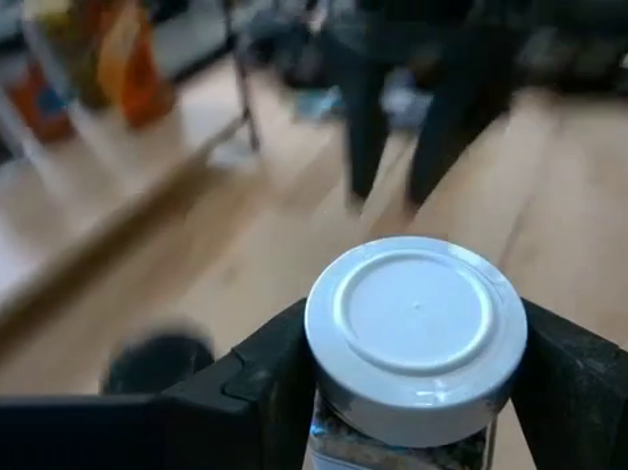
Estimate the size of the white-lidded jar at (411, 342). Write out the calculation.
Real size: about 4.2 cm
Opposite edges: (309, 342), (525, 342)
Size in pixels = 525 - 309 = 216 px
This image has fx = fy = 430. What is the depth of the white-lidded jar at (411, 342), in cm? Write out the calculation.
Depth = focal length * real size / size in pixels = 430 * 4.2 / 216 = 8.4 cm
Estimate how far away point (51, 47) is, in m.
0.40
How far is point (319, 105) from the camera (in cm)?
53.3
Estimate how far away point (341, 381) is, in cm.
7.8
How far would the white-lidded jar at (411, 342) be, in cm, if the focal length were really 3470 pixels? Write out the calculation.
Depth = focal length * real size / size in pixels = 3470 * 4.2 / 216 = 67.5 cm
